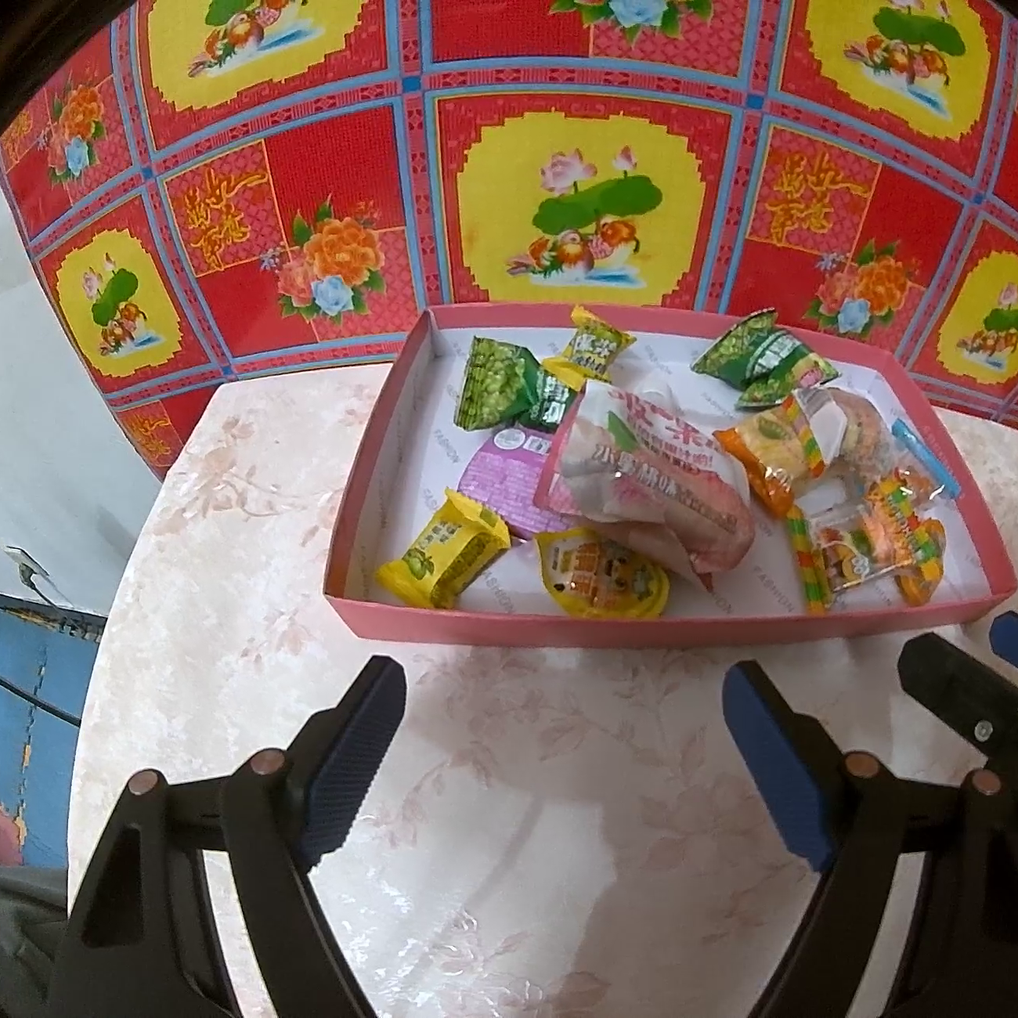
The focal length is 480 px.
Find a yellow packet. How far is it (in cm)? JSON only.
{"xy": [444, 560], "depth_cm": 15.7}
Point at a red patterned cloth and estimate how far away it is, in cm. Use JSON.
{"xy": [581, 157], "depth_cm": 16.4}
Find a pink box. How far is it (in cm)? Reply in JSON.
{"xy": [658, 626], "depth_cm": 13.7}
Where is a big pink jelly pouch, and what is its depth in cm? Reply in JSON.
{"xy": [642, 486], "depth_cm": 14.1}
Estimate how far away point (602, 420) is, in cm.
14.8
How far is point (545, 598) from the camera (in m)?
0.17
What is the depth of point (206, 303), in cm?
19.7
